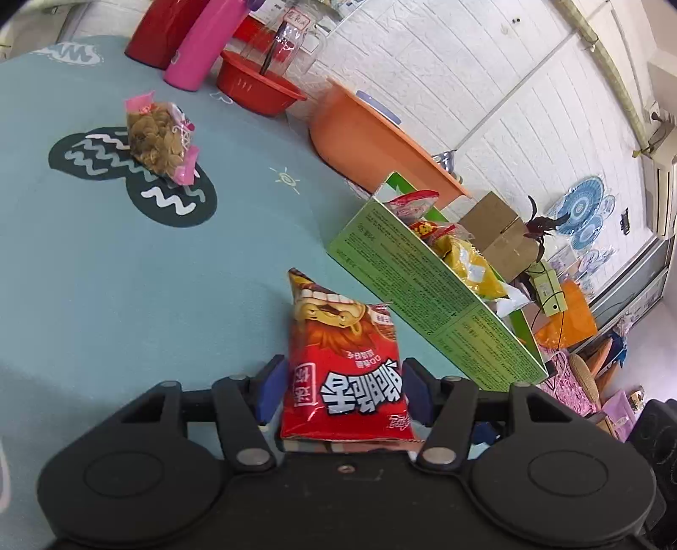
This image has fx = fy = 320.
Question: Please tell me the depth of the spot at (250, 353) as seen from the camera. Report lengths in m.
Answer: 0.159

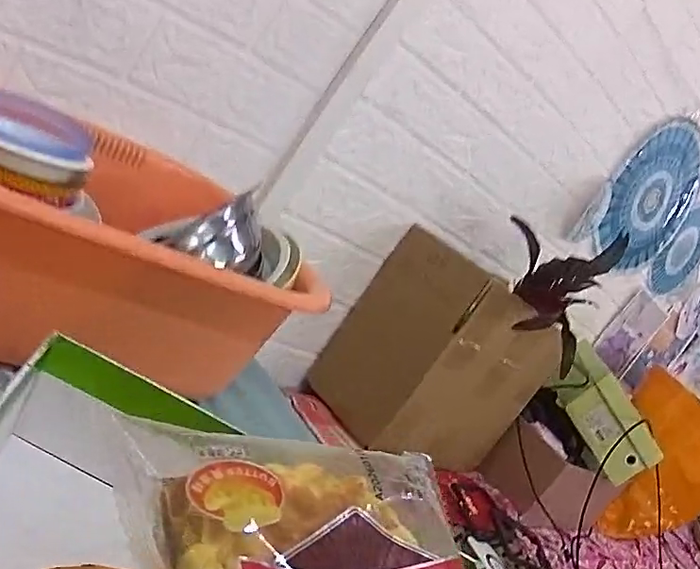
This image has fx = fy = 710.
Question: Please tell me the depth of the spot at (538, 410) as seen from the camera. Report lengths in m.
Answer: 1.008

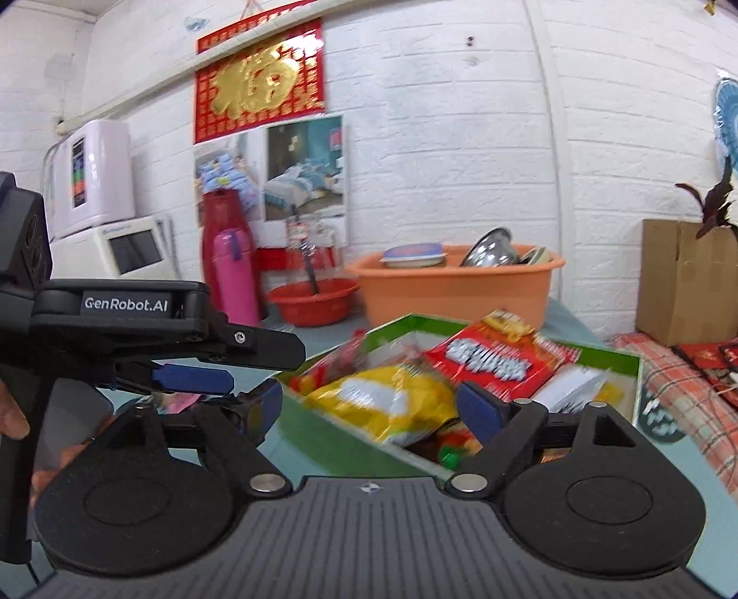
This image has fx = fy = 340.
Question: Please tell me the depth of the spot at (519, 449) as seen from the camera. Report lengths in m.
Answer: 0.067

